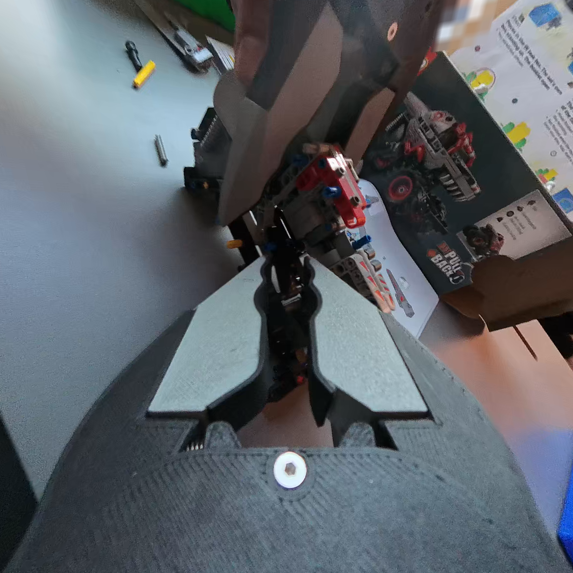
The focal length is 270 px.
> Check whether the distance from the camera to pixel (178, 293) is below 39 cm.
yes
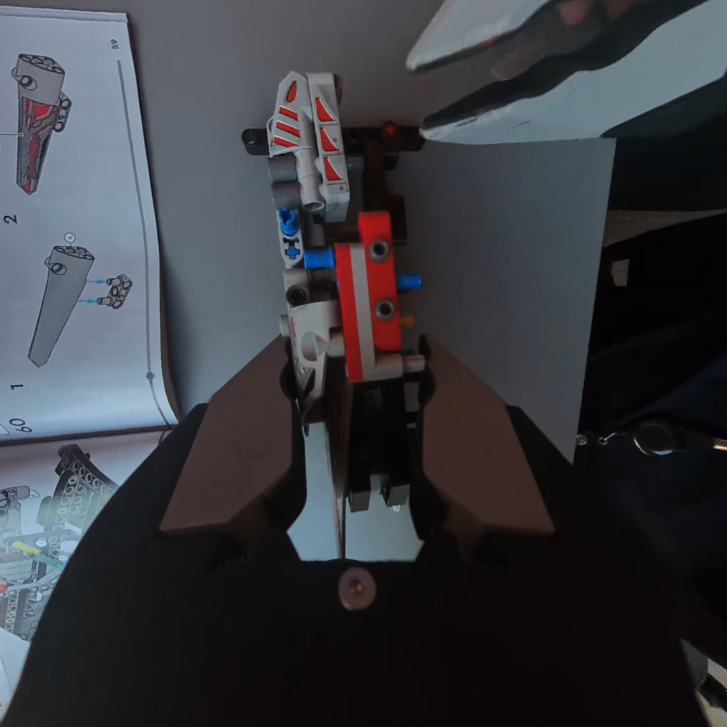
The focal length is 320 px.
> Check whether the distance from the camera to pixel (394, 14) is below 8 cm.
no
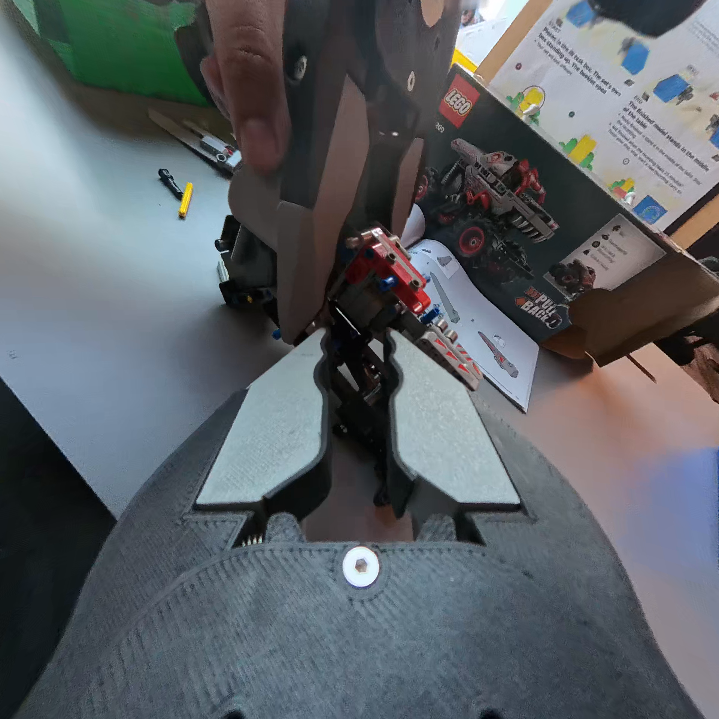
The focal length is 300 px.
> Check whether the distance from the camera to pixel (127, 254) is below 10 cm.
no
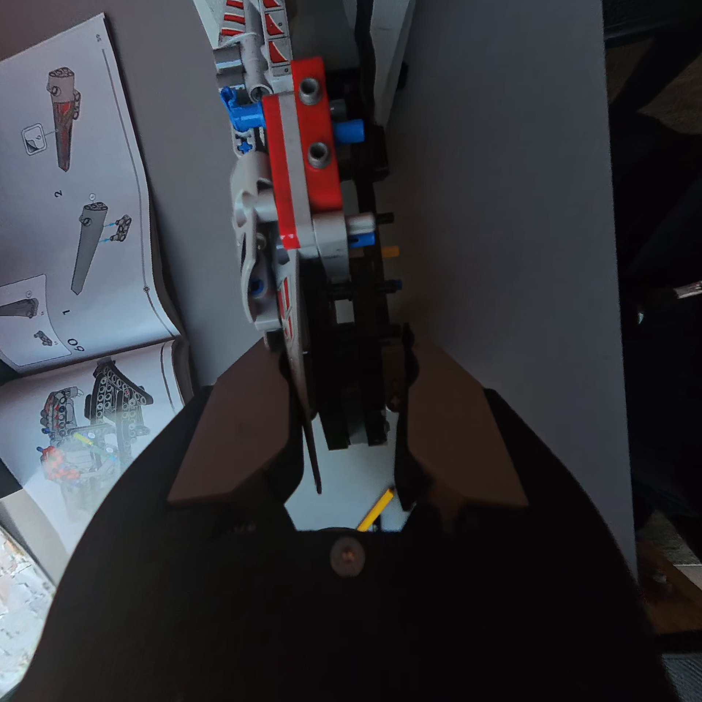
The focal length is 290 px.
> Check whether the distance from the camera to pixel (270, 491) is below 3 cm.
no
